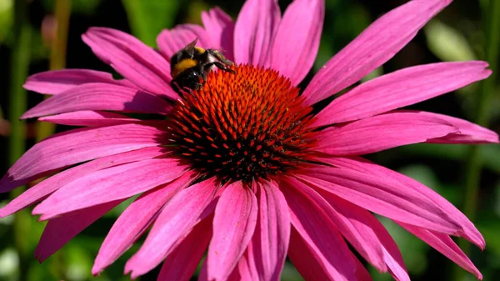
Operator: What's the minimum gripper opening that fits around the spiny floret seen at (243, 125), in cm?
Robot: around 3.3 centimetres
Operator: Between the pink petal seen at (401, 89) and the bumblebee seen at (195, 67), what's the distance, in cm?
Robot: around 4.8 centimetres
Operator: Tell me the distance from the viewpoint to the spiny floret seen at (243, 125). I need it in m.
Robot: around 0.229 metres
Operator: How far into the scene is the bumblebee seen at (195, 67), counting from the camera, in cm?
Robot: around 22.9 centimetres
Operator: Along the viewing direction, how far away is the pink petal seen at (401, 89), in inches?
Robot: around 8.8 inches
